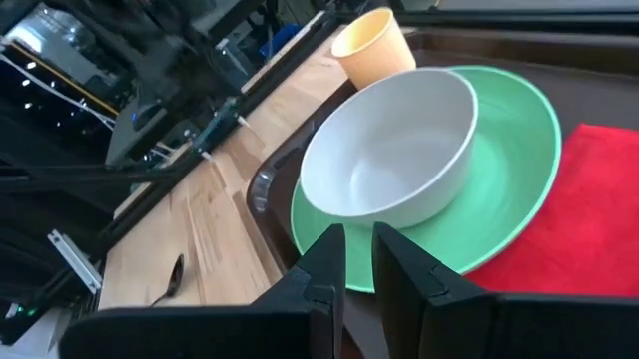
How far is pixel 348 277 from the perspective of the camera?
25.4cm

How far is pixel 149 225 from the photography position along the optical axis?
65.9 cm

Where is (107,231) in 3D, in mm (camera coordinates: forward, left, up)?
(715, 487, -116)

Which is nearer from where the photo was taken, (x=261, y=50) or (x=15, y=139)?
(x=15, y=139)

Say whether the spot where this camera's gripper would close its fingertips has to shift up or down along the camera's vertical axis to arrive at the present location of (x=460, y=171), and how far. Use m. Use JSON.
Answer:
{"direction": "up", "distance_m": 0.025}

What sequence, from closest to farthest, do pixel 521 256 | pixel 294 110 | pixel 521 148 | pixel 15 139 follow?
1. pixel 521 256
2. pixel 521 148
3. pixel 294 110
4. pixel 15 139

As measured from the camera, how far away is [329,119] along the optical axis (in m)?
0.34

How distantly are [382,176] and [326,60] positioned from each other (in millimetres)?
383

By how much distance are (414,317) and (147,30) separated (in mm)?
435

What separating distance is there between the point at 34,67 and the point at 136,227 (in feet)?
9.99

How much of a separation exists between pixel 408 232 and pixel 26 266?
873 millimetres

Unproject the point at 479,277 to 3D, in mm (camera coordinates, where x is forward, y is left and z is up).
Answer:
(227, -110, -69)

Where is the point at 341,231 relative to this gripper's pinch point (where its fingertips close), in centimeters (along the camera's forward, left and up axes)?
(-1.5, 0.6, 0.3)

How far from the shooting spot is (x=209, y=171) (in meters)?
0.65

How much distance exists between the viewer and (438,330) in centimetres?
5.4

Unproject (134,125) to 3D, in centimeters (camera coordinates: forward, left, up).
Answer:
(97.5, 58.1, 16.7)

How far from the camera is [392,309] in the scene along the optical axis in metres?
0.08

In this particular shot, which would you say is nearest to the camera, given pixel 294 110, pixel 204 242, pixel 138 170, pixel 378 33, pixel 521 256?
pixel 521 256

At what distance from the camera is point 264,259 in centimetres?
38.5

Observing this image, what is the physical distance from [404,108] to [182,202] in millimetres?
480

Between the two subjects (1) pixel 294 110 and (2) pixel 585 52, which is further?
(1) pixel 294 110

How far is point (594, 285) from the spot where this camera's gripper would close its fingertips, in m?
0.17

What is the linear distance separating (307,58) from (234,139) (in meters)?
0.24

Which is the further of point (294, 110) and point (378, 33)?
point (294, 110)

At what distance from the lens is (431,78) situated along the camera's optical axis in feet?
0.97

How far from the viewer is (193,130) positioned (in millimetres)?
694

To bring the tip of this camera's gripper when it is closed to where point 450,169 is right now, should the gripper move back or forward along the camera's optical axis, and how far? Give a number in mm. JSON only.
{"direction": "forward", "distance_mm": 108}
